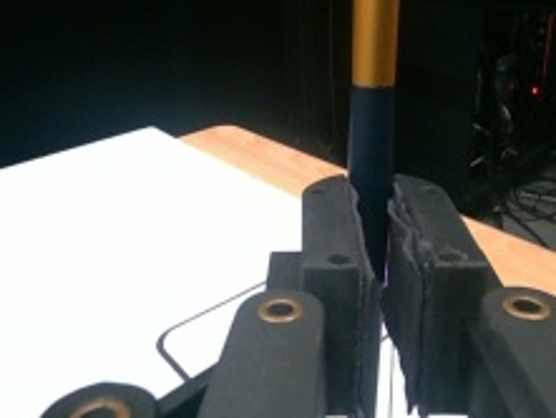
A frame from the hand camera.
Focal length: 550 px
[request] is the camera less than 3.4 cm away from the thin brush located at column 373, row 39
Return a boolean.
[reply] False
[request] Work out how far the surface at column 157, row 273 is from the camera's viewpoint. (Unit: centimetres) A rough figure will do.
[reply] 38
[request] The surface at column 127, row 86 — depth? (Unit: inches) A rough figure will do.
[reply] 41
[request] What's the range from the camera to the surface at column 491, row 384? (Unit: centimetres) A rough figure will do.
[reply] 6
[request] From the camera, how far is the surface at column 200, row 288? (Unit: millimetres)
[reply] 362
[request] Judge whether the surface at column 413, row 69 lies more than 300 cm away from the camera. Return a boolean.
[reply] False
